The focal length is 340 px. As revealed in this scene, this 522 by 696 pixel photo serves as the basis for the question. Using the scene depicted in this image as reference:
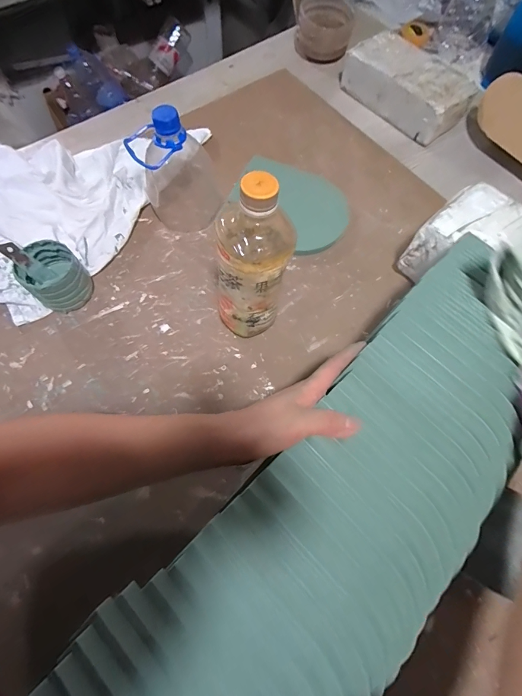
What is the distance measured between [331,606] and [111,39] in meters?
1.80

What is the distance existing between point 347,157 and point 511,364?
0.41 meters

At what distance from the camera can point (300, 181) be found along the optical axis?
502mm

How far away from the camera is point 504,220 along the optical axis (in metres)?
0.38

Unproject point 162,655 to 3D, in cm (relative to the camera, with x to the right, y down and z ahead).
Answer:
(-6.6, 20.4, 22.6)

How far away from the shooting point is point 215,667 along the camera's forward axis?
0.741 feet

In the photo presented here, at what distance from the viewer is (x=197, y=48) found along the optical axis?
1252mm

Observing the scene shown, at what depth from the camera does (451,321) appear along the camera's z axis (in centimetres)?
32.0

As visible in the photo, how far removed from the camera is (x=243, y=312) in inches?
14.28

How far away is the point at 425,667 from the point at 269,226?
424mm

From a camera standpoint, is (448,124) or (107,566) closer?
(107,566)

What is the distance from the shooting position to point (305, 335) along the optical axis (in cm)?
43.5

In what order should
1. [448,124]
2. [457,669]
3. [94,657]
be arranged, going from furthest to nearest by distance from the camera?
1. [448,124]
2. [457,669]
3. [94,657]

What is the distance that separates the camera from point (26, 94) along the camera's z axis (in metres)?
1.23

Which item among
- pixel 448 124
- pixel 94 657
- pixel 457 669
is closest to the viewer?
pixel 94 657

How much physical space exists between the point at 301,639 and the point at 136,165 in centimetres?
59.3

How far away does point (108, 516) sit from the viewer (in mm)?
348

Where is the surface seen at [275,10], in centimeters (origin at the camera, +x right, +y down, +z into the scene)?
(5.0, -116.5, 117.8)

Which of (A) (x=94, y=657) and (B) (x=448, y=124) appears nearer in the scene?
(A) (x=94, y=657)

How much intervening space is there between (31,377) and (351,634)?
0.41 m

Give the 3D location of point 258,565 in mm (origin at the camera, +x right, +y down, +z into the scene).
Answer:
(-2, 159, 249)

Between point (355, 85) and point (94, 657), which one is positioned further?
point (355, 85)

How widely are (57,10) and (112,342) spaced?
1.57 meters
